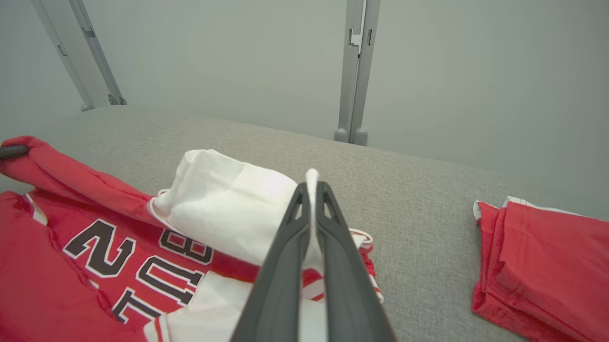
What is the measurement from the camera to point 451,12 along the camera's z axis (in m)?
0.471

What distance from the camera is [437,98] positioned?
571mm

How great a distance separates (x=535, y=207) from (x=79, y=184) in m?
0.443

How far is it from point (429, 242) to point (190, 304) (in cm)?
21.3

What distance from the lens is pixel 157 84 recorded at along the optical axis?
0.870m

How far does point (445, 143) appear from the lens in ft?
2.058

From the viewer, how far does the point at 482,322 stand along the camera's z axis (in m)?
0.167

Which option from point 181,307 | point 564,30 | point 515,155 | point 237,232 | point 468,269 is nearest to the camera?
point 237,232

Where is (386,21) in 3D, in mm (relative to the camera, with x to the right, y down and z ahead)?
(183, -332, 522)

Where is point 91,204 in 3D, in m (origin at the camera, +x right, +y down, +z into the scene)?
(-0.238, 0.040, 0.254)

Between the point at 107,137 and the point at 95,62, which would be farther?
the point at 95,62

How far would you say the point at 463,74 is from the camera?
52.4cm

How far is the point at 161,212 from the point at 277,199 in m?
0.088

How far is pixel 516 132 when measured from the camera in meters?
0.547

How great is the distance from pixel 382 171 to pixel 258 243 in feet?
0.821

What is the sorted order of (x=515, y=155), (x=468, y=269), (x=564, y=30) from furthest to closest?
(x=515, y=155), (x=564, y=30), (x=468, y=269)

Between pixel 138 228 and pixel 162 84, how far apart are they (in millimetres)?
813

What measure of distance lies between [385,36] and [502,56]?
0.246 m

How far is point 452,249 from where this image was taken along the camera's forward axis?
21.7 cm

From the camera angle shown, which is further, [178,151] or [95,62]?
[95,62]

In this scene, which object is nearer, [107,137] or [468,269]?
[468,269]

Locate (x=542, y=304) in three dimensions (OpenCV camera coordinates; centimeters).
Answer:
(15.4, 8.8, 14.3)

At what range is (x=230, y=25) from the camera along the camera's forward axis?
2.120 ft
